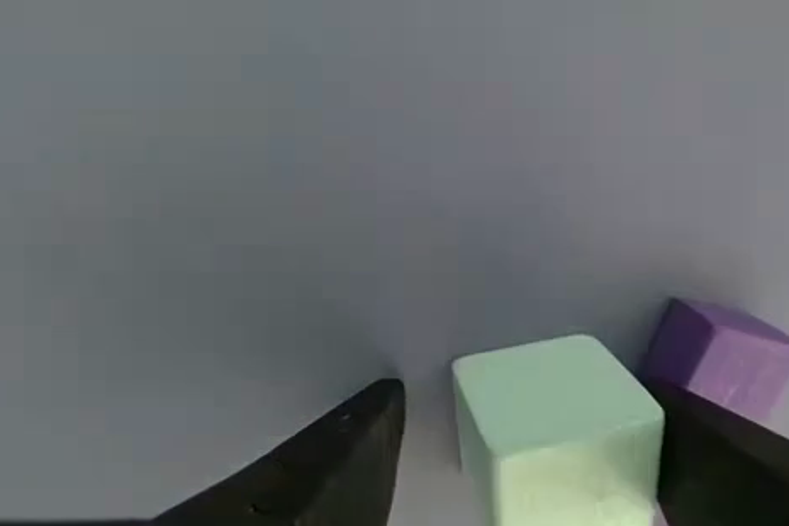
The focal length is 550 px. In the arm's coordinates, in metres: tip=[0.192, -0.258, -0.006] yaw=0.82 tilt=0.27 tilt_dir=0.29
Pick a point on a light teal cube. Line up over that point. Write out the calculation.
Light teal cube: at (560, 450)
Where the gripper would land: (513, 406)
Offset right in the picture ≈ 0.000 m
Offset up in the picture ≈ 0.010 m, after correcting for the viewing angle (in raw pixels, the point is below the landing spot)
Picture right, in the arm's axes = (cos(yaw), sin(yaw)) = (cos(0.82), sin(0.82)) = (0.682, 0.731)
Picture up, in the arm's axes = (-sin(yaw), cos(yaw)) = (-0.731, 0.682)
Move = offset right × picture right + offset up × picture up = 0.000 × (0.682, 0.731) + 0.010 × (-0.731, 0.682) = (-0.007, 0.007) m
Goal = tip + move = (0.192, -0.258) + (-0.007, 0.007) = (0.185, -0.251) m
Length of the move = √((-0.007)² + 0.007²) = 0.010 m
Lined up before moving (within 0.02 m)? 0.010 < 0.02, so yes
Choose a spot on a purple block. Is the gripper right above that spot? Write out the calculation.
Purple block: at (723, 355)
Where the gripper would land: (513, 406)
Offset right in the picture ≈ 0.042 m
Offset up in the picture ≈ 0.009 m
Picture right, in the arm's axes = (cos(yaw), sin(yaw)) = (cos(0.82), sin(0.82)) = (0.682, 0.731)
Picture up, in the arm's axes = (-sin(yaw), cos(yaw)) = (-0.731, 0.682)
Move = offset right × picture right + offset up × picture up = 0.042 × (0.682, 0.731) + 0.009 × (-0.731, 0.682) = (0.022, 0.037) m
Goal = tip + move = (0.192, -0.258) + (0.022, 0.037) = (0.214, -0.221) m
Length of the move = √(0.022² + 0.037²) = 0.043 m
Lined up (within 0.02 m)? 0.043 ≥ 0.02, so no
